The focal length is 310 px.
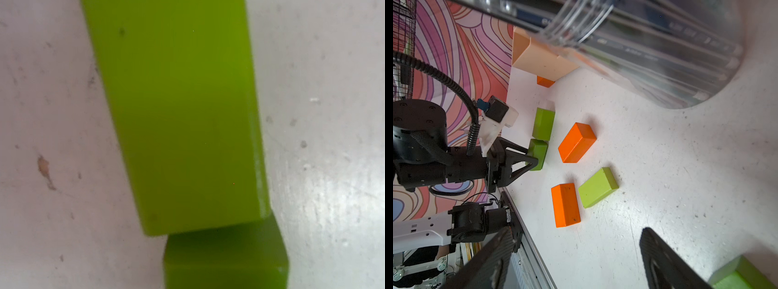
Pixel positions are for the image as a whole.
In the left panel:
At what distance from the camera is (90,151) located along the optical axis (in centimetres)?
9.8

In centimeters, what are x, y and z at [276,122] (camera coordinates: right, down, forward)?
(2.5, -0.6, 8.9)

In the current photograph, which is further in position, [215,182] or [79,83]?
[79,83]

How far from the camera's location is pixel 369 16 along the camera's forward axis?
0.08 m

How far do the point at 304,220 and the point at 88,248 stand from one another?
74mm

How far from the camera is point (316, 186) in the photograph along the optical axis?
0.09 meters

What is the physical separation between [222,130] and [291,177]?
0.137 ft

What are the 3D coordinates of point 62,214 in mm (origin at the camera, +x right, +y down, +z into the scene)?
(-42, 22, 105)

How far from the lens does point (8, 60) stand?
0.09 meters

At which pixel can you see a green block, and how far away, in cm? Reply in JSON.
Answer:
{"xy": [225, 282], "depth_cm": 6.8}

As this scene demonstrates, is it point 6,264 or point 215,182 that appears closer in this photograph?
point 215,182

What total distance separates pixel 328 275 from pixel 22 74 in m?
0.11

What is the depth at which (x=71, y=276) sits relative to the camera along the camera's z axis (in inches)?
4.39

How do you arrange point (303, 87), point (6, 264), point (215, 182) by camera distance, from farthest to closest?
point (6, 264) → point (303, 87) → point (215, 182)

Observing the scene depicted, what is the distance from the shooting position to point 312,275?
0.10 metres

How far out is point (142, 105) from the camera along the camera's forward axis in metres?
0.06

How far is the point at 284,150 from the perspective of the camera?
0.299 ft
